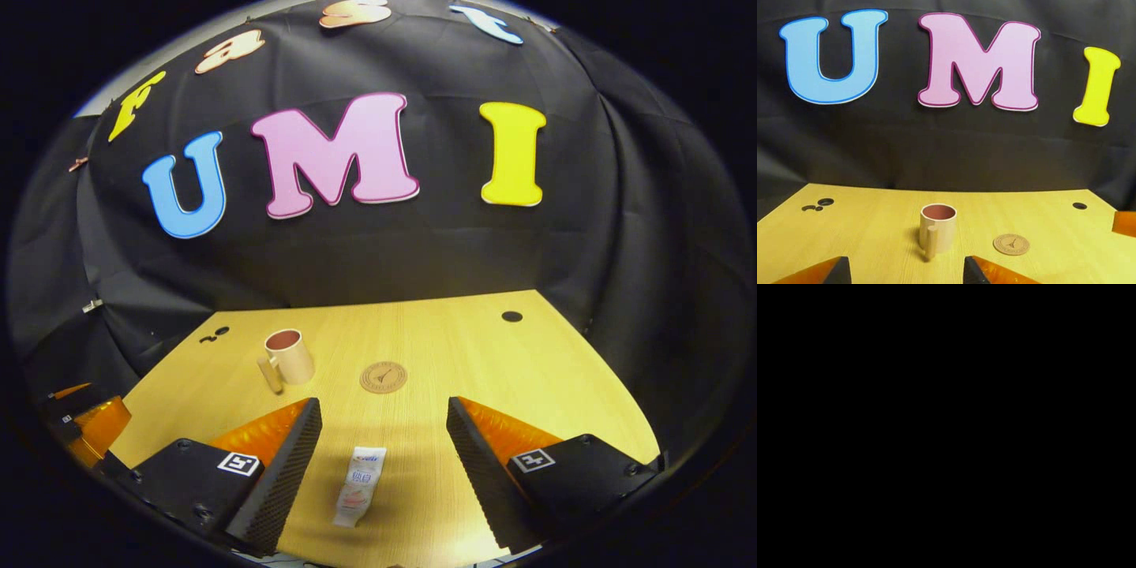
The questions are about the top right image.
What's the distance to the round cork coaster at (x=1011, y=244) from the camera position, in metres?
0.472
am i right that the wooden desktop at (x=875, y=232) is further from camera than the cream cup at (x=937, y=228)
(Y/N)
Y
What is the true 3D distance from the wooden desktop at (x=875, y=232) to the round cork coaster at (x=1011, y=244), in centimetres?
32.4
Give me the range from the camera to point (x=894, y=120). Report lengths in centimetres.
64.2
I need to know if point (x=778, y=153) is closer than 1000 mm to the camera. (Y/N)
Y
